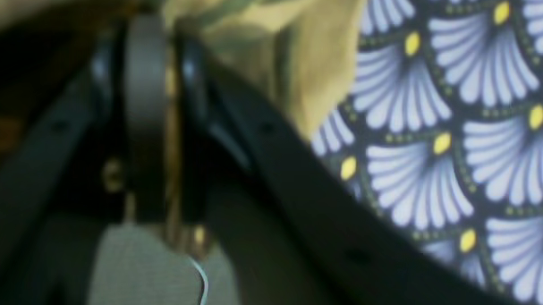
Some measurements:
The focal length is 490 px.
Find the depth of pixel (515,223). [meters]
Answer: 0.160 m
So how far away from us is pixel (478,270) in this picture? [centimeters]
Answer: 16.0 cm
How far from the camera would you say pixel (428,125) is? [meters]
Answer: 0.152 m
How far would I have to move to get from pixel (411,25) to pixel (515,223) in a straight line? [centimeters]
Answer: 6.3 cm
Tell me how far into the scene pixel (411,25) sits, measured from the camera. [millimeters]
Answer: 147 mm
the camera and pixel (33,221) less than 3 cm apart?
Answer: no
